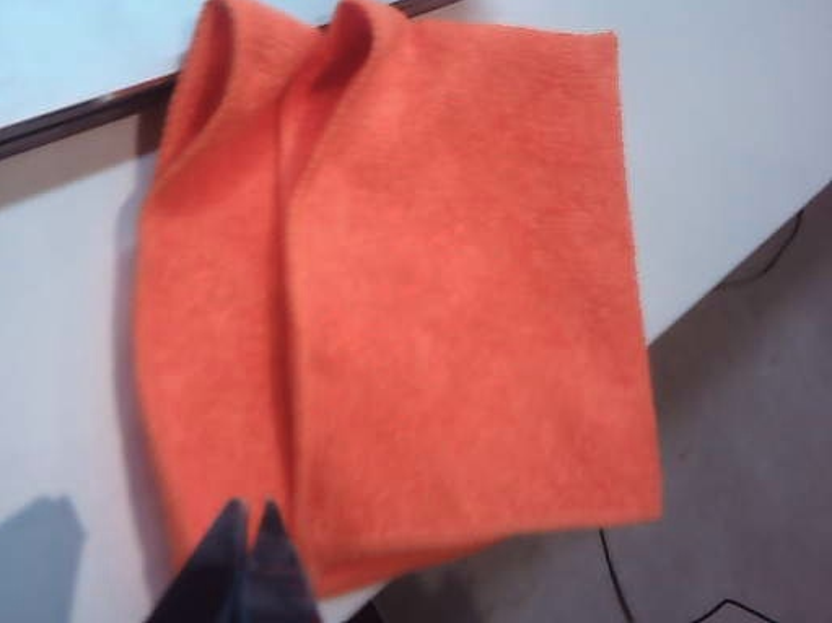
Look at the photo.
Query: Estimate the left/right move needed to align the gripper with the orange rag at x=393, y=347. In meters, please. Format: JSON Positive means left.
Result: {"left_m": -0.026}
